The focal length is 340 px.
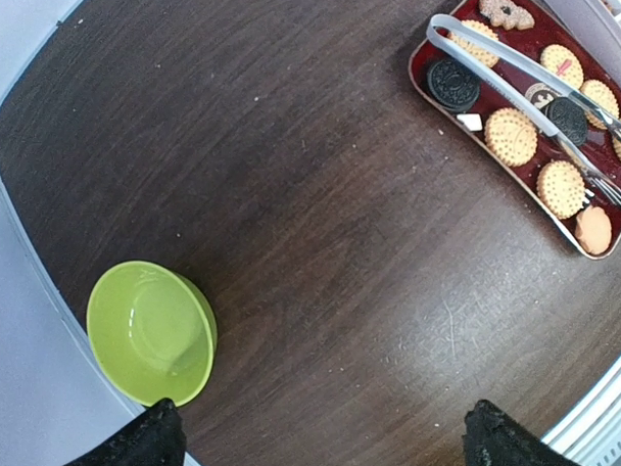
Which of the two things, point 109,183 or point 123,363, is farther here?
point 109,183

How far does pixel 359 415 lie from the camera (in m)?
0.258

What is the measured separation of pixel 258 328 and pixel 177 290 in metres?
0.074

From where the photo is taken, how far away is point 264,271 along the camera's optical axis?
26.7 centimetres

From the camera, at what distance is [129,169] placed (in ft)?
0.924

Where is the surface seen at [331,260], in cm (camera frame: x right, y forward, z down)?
(1.6, 26.2, 2.1)

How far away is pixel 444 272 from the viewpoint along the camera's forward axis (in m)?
0.253

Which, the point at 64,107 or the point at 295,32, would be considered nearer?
the point at 295,32

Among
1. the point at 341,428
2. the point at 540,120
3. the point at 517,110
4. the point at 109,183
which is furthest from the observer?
the point at 109,183

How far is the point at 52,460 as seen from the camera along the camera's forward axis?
0.196 meters

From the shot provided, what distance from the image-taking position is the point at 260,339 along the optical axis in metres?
0.267

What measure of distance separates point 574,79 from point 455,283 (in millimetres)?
226

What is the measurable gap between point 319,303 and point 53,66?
402 millimetres

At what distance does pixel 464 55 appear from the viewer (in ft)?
0.709

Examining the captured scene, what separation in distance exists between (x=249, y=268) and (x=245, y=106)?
13.3cm

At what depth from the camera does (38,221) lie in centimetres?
29.5

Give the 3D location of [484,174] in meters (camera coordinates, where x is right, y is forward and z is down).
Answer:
(0.140, 0.250, -0.048)

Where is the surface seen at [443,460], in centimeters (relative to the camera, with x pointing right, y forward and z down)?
(12.1, 24.9, 20.6)

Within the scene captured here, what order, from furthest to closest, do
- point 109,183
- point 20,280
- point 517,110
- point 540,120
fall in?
point 20,280
point 109,183
point 517,110
point 540,120

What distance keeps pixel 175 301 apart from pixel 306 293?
0.109 m

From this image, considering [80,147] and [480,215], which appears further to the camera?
[80,147]

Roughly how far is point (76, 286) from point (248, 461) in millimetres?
239

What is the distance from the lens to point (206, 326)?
218 mm
